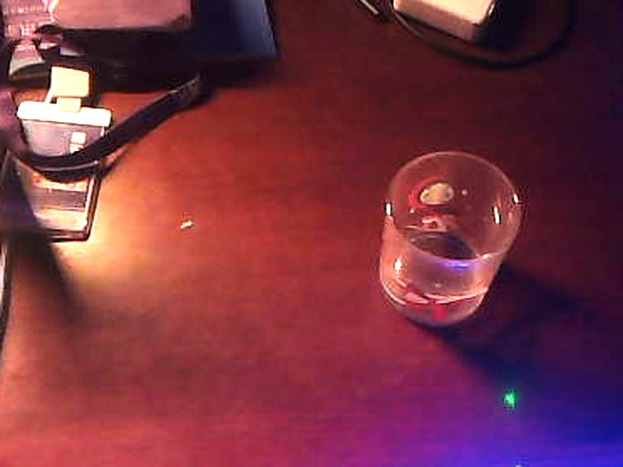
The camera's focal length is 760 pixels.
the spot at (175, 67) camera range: 59.6 centimeters
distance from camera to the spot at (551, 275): 51.4 centimeters
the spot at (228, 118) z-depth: 58.1 centimeters
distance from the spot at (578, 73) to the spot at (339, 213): 24.6 centimeters
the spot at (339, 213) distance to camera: 54.0 centimeters
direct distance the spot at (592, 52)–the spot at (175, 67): 34.2 centimeters
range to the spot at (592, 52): 62.5 centimeters
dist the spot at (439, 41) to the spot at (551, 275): 22.8 centimeters
